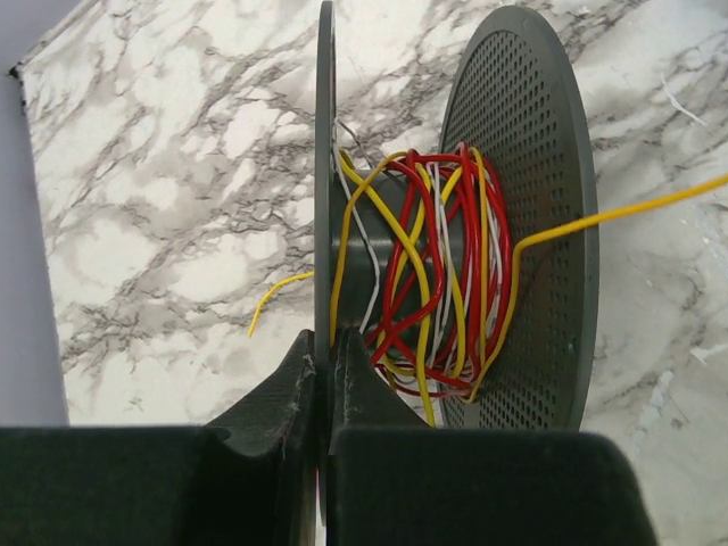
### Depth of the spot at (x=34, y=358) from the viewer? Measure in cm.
48.4

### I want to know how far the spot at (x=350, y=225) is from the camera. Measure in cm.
16.6

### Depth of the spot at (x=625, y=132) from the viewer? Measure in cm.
28.8

